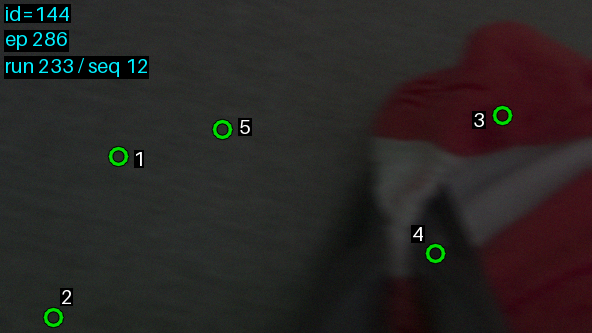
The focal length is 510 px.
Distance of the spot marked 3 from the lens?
From the viewpoint of this photo, the spot marked 3 is 0.098 m away.
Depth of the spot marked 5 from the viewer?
In this image, the depth of the spot marked 5 is roughly 0.090 m.
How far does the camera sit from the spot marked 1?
From the lens, the spot marked 1 is about 0.085 m away.
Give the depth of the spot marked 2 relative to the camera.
Along the camera's viewing axis, the spot marked 2 is 0.075 m out.
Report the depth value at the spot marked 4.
Seen from the camera, the spot marked 4 lies at a depth of 0.080 m.
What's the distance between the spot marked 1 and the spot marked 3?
A straight line from the spot marked 1 to the spot marked 3 would be 0.072 m long.
